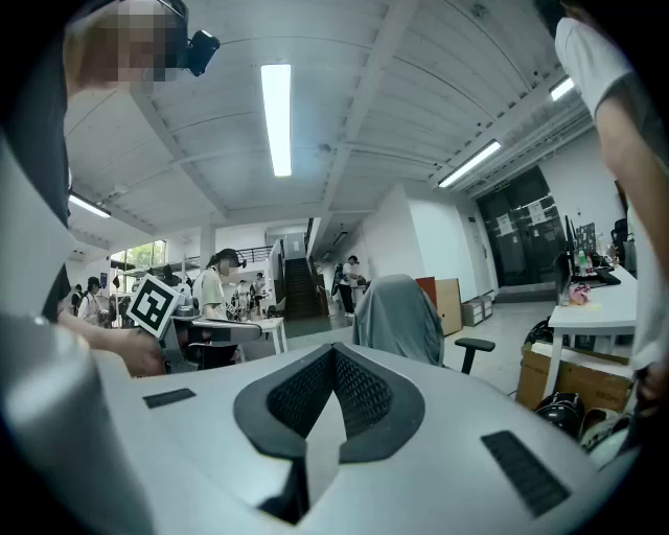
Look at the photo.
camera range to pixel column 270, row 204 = 298 centimeters
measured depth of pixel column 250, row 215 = 296 centimeters
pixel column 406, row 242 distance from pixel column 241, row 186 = 307 centimeters
